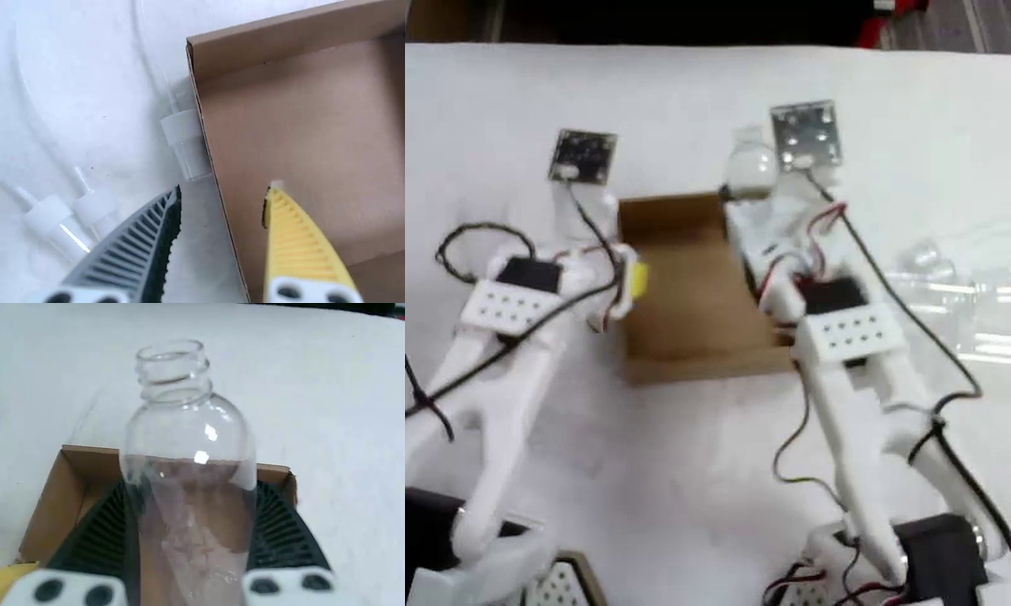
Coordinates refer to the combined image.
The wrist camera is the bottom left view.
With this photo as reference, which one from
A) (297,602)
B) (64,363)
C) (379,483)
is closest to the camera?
(297,602)

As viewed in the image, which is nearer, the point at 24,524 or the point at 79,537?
the point at 79,537

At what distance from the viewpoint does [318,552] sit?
0.295ft

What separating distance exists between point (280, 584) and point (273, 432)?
21.1 cm

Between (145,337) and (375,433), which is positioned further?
(145,337)

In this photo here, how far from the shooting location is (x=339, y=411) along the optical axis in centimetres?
28.2

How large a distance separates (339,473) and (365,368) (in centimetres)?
12.6

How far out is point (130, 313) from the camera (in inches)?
15.05

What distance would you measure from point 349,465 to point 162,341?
23.8 cm

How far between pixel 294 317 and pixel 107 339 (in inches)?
8.60

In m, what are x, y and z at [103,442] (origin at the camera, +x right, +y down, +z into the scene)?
(-0.092, -0.011, 0.286)

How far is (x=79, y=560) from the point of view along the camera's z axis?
0.282 feet

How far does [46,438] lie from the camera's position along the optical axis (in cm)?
29.3

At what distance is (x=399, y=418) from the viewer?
273 millimetres

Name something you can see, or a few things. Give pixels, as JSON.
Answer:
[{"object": "clear bottle", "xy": [184, 423]}]

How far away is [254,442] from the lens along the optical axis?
272 mm

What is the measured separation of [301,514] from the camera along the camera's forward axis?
23.6cm

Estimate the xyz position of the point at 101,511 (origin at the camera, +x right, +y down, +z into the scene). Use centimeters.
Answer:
(-3.5, 2.0, 10.6)
